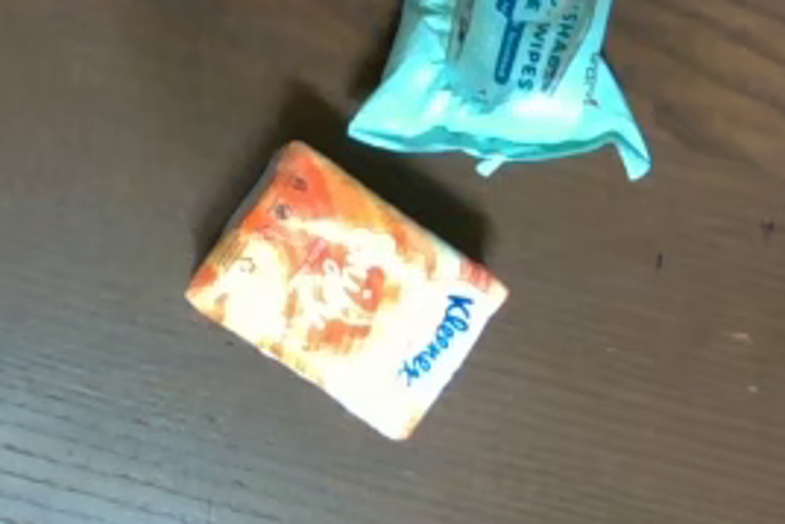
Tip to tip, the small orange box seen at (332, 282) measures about 73 millimeters.
